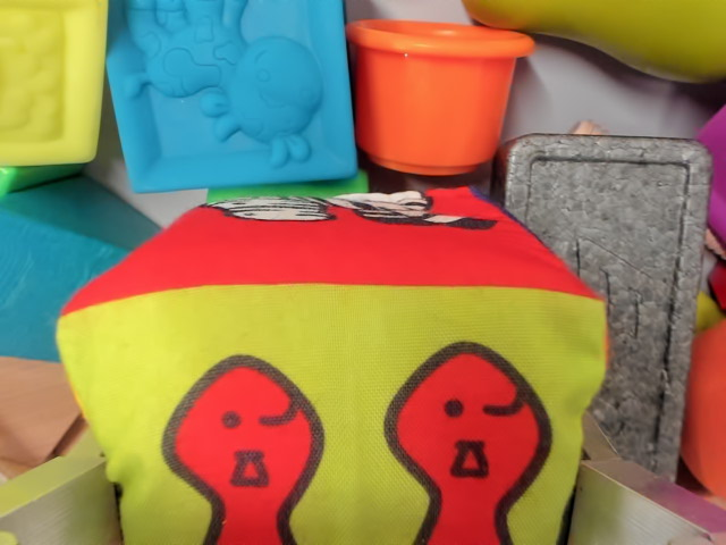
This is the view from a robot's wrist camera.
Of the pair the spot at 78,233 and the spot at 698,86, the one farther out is the spot at 698,86.
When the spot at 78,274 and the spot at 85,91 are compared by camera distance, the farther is the spot at 78,274.
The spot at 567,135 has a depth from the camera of 14.7 centimetres.
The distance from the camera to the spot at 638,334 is 15.0 centimetres.
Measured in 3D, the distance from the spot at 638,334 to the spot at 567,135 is 5.4 centimetres.
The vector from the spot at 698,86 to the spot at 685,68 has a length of 4.5 centimetres.
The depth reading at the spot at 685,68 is 14.6 centimetres.
